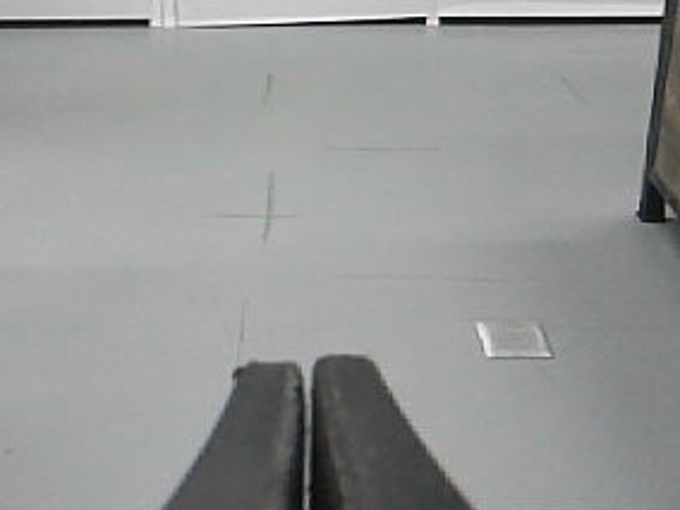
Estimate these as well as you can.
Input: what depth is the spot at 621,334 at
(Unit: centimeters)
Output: Looks like 213.2 cm.
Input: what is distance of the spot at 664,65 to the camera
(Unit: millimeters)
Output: I'd estimate 2382 mm.
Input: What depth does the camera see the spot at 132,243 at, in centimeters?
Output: It's 231.5 cm away.
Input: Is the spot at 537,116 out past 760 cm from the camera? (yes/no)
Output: no
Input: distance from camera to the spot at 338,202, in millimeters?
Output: 2646 mm or so.
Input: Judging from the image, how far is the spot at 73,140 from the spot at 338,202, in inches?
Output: Around 31.4 in, point to point.
